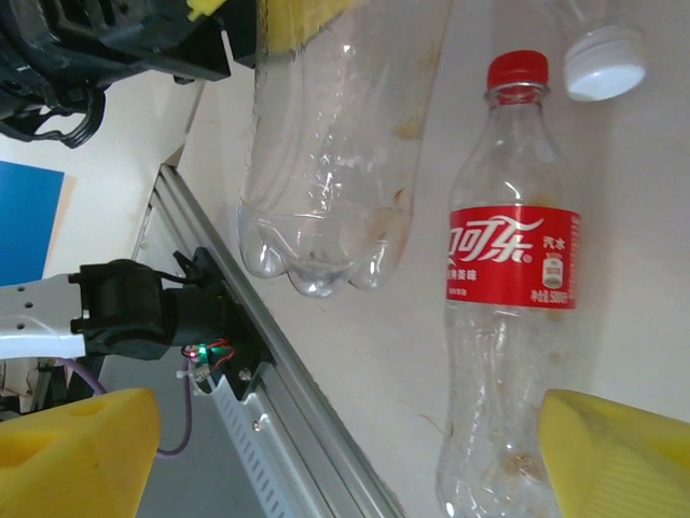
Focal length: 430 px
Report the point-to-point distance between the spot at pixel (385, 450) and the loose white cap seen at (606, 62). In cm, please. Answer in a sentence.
It comes to 26.8cm.
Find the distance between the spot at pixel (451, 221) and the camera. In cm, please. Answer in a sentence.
Its depth is about 21.8cm.
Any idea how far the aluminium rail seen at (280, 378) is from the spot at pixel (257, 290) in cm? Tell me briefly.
Around 9.4cm, point to point.
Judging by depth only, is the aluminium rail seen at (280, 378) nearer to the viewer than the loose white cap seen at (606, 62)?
no
